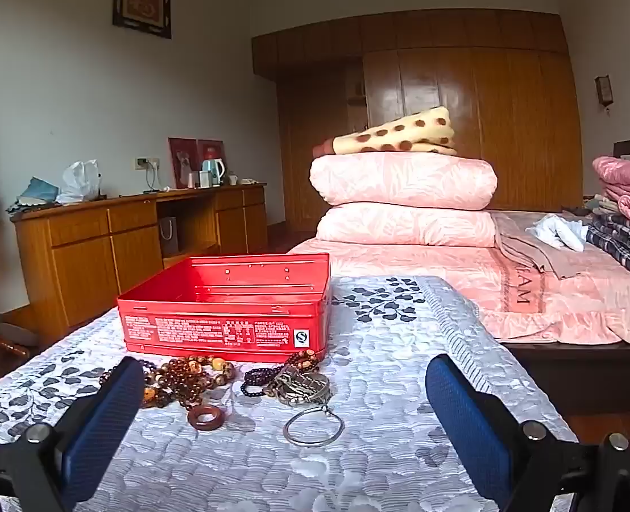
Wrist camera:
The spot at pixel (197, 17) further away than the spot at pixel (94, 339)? Yes
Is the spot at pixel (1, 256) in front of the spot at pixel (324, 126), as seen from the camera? Yes
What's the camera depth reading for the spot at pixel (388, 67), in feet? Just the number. 10.8
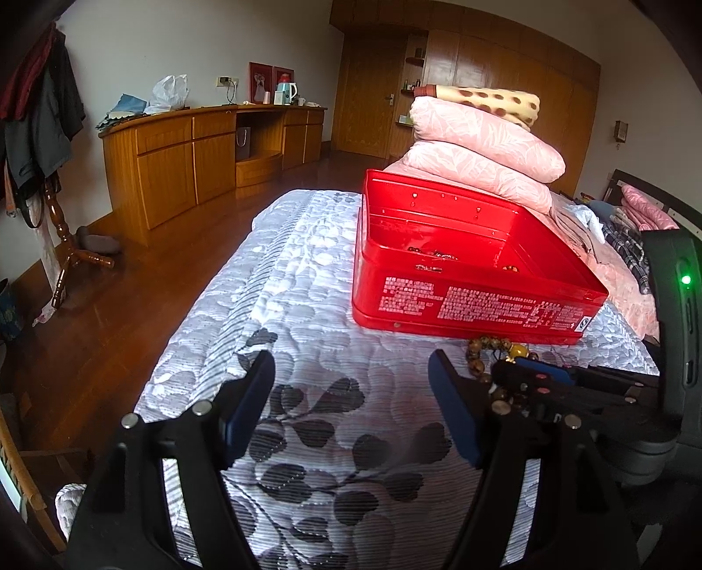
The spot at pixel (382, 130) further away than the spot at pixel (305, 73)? Yes
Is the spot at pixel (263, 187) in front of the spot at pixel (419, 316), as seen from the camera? No
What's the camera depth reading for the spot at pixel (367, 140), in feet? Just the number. 11.8
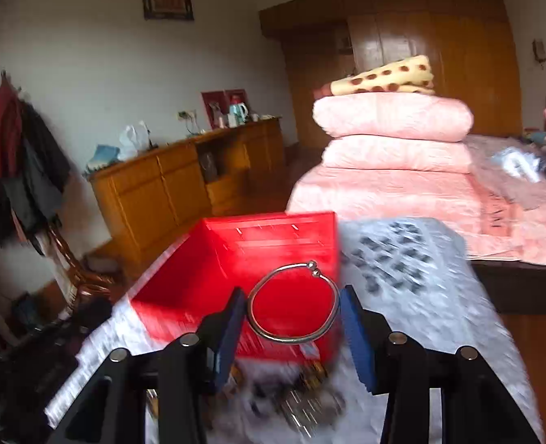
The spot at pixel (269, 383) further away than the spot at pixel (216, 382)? Yes
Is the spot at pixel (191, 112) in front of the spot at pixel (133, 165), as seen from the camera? No
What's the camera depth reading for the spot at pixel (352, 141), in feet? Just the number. 3.1
